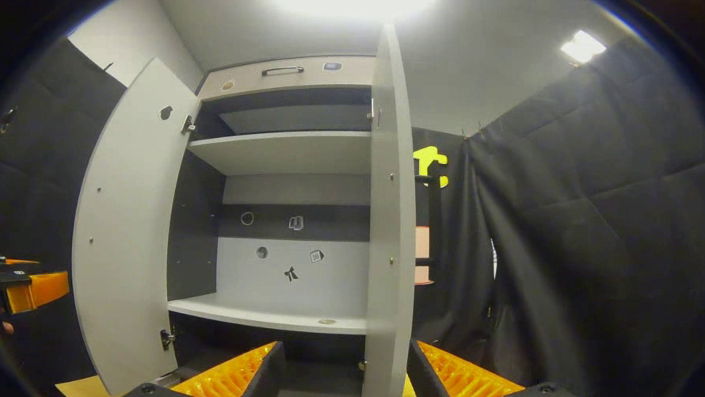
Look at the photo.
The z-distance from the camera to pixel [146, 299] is 37 cm.
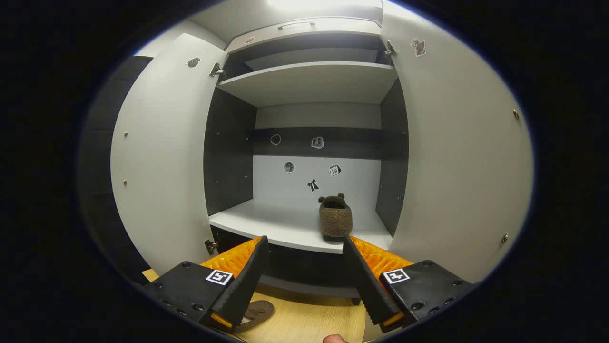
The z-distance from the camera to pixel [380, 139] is 49 cm.
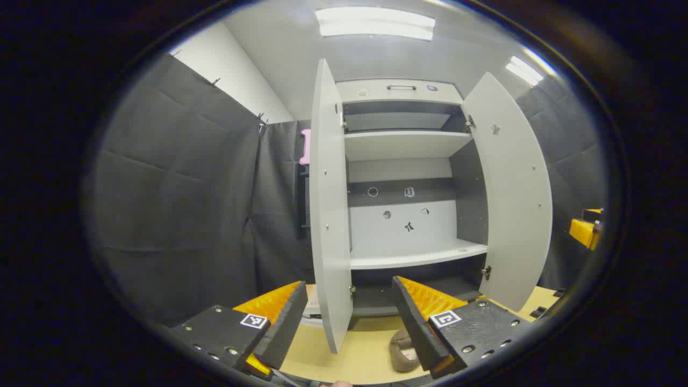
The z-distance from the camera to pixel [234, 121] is 101 cm.
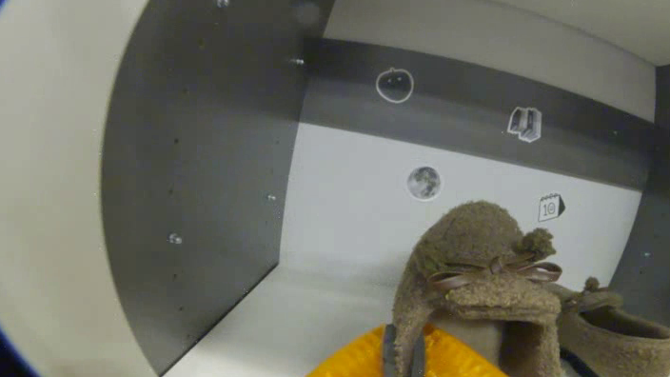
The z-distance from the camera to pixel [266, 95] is 26 cm.
